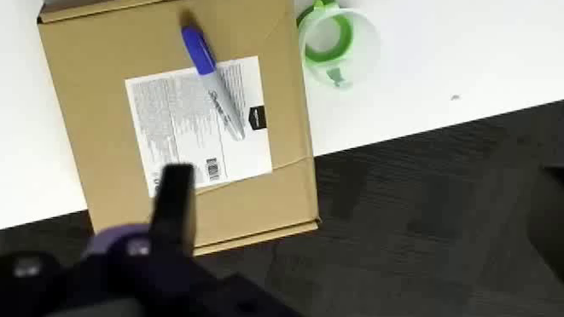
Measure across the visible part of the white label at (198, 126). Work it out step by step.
Real size ≈ 13.9 cm
Endpoints: (136, 138), (265, 115)
Size in pixels = √((265 - 136)² + (138 - 115)²) = 131 px
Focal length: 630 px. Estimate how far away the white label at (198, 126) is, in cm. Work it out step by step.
Depth = focal length · real size / size in pixels = 630 · 13.9 / 131 = 66.8 cm
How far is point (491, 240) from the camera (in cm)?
168.7
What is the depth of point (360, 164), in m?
1.519
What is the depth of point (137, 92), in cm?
64.1
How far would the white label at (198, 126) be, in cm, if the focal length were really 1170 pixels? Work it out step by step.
Depth = focal length · real size / size in pixels = 1170 · 13.9 / 131 = 124.1 cm
